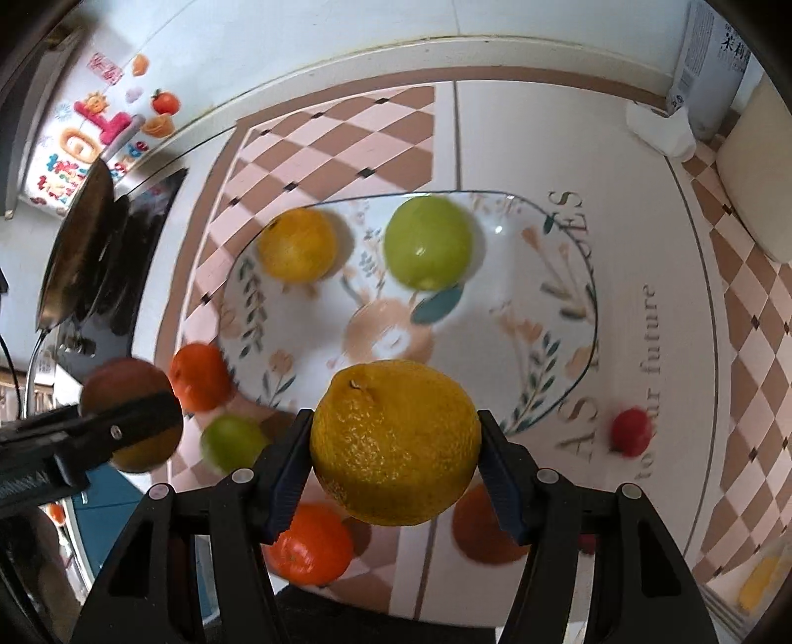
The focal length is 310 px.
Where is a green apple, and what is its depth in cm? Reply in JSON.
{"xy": [427, 233], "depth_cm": 16.1}
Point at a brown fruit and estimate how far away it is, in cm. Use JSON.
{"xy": [147, 381], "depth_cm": 11.0}
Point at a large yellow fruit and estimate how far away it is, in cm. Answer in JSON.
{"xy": [397, 430], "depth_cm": 8.7}
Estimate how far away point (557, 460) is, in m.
0.17
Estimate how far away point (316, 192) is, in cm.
26.5
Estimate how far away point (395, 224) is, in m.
0.17
